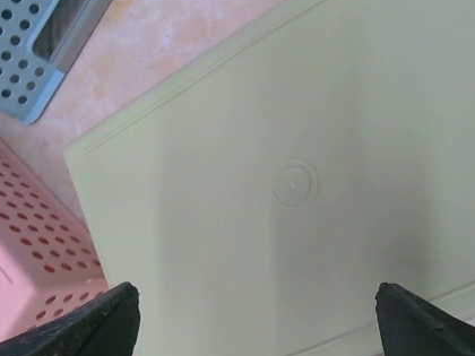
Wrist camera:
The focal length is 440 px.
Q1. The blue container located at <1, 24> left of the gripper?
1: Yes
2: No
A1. 1

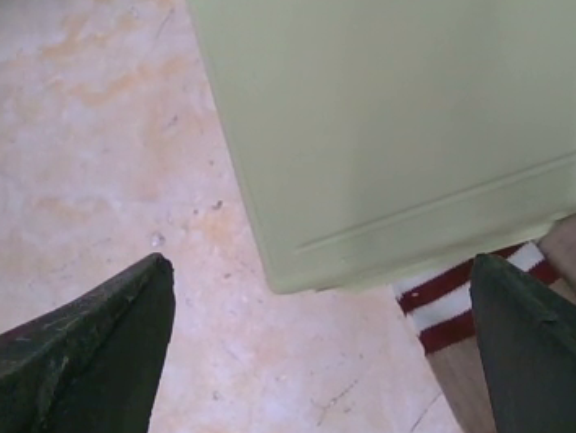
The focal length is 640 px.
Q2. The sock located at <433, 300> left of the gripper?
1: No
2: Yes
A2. 1

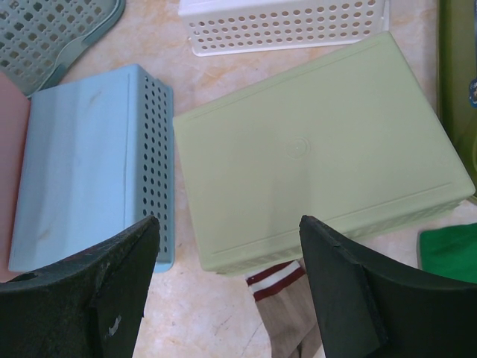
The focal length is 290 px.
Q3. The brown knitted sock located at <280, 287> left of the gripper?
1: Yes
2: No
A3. 2

